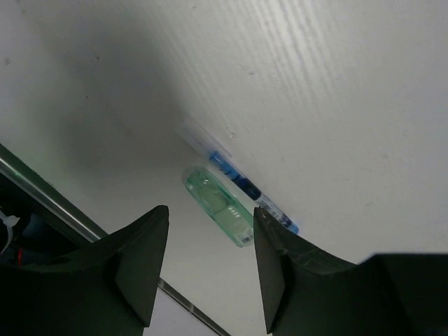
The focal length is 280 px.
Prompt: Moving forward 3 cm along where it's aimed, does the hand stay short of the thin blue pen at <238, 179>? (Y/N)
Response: Y.

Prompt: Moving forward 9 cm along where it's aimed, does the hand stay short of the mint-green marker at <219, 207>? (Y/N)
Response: N.

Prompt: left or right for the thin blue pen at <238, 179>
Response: right

